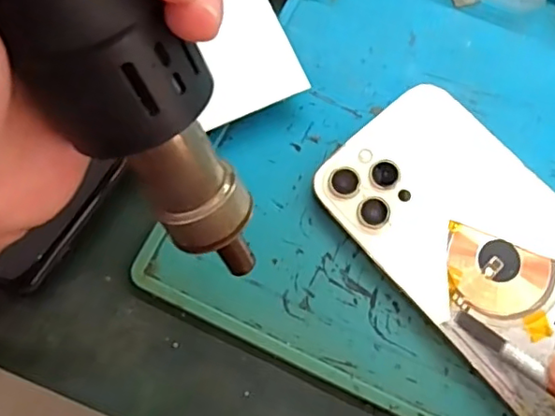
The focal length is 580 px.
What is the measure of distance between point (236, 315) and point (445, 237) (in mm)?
92

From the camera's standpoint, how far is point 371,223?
241mm

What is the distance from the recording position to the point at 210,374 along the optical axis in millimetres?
240

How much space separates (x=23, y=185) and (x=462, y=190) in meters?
0.170

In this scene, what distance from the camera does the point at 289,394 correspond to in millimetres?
235

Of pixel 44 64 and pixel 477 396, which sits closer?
pixel 44 64

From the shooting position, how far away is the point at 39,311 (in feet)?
0.827

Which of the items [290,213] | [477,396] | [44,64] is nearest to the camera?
[44,64]

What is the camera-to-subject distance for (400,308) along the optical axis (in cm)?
24.0

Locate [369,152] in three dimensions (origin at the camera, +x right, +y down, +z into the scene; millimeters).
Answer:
(40, -24, 248)

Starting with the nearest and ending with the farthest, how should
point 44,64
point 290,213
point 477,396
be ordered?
point 44,64 < point 477,396 < point 290,213

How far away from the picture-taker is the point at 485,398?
228 millimetres

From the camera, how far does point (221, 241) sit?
175 mm

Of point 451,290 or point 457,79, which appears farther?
point 457,79

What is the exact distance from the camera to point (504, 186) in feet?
0.792

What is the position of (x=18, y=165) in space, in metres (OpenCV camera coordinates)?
(-0.059, -0.010, 0.139)

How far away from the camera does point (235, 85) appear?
247mm

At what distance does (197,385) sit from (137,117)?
0.453ft

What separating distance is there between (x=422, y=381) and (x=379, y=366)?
18mm

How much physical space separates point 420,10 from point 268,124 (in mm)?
98

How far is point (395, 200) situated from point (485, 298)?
0.054 metres

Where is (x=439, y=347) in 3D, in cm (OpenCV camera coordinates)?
(6.6, 5.6, 23.5)

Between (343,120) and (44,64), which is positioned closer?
(44,64)
